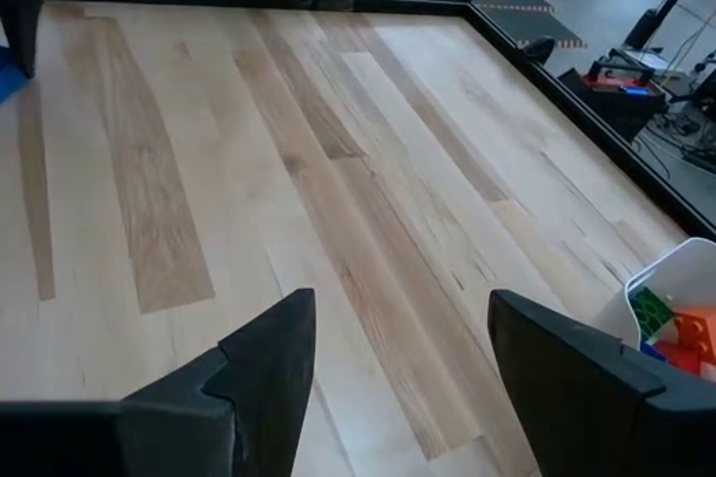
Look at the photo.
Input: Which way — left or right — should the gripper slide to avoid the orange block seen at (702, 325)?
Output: Left.
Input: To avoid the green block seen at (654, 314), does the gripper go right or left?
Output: Left.
